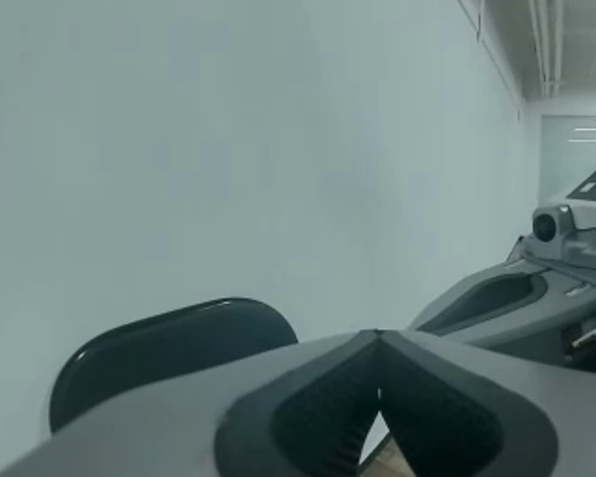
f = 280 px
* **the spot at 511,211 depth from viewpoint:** 8ft.
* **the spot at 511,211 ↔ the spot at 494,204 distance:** 3ft.
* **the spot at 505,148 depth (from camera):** 7ft.
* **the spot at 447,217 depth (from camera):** 4ft.
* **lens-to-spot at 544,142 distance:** 11ft.
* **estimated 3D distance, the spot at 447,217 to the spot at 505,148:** 5ft.
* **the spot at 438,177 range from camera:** 3ft.
